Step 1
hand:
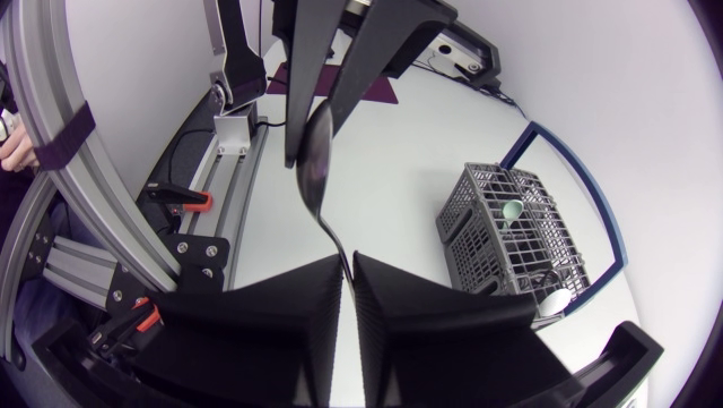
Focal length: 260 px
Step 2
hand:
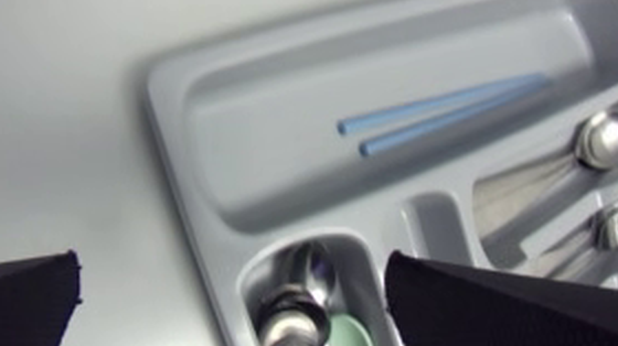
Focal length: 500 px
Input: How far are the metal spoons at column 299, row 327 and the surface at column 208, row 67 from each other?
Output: 12.2 centimetres.
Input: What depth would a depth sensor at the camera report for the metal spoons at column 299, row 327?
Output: 22.1 centimetres.
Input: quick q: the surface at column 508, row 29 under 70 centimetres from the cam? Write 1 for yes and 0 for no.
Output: 1
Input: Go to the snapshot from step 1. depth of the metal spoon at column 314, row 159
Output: 7.7 centimetres.
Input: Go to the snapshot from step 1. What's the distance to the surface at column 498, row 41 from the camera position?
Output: 90.3 centimetres.
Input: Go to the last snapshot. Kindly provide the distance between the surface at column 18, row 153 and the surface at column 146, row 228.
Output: 7.0 centimetres.
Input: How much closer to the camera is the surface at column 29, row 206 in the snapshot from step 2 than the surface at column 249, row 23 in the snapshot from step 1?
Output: 174.2 centimetres.
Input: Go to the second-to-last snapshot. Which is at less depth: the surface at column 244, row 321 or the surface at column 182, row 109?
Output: The surface at column 244, row 321.
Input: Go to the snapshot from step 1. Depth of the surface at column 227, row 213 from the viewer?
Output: 30.7 centimetres.
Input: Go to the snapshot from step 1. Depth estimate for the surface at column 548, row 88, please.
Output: 67.1 centimetres.
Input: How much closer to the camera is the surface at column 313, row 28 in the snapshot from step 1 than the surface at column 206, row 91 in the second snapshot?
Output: 15.5 centimetres.
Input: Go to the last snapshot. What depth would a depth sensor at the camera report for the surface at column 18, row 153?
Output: 20.1 centimetres.
